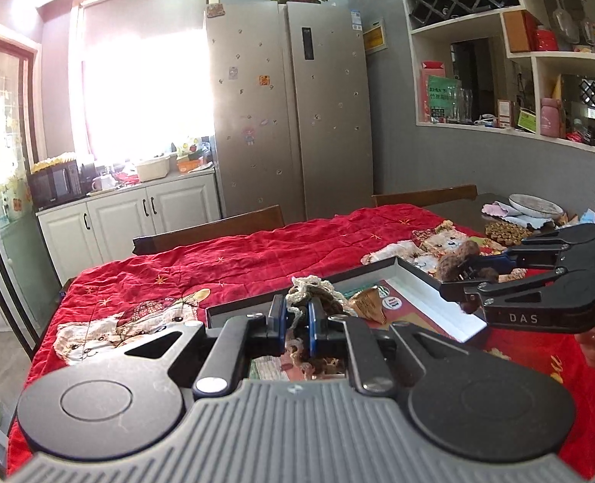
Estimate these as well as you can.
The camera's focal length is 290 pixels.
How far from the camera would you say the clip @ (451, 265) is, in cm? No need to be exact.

22cm

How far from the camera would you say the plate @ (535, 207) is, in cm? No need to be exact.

68cm

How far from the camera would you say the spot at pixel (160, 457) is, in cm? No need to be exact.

4cm

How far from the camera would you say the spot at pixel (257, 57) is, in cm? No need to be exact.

124cm

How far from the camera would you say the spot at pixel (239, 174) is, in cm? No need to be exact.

144cm

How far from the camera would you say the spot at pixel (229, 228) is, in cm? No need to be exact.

82cm

